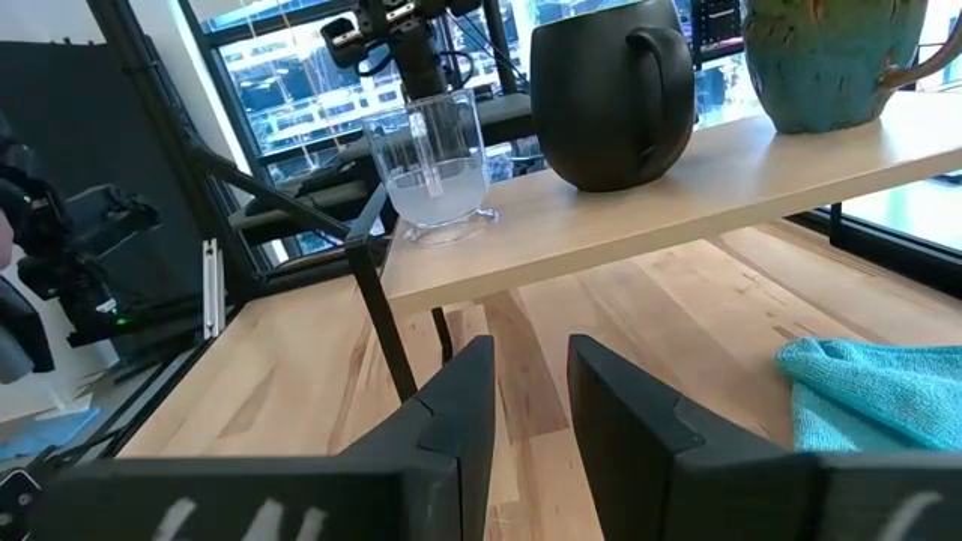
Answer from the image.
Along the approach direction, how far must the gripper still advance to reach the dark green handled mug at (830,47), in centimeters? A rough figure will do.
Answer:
23
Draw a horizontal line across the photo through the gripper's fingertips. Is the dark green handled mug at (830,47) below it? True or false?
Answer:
False
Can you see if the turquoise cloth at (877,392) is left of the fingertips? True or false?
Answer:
False
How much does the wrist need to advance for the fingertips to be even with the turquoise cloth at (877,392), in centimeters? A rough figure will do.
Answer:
13
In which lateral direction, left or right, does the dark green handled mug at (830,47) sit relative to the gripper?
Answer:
right
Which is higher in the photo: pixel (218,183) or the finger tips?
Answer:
Pixel (218,183)
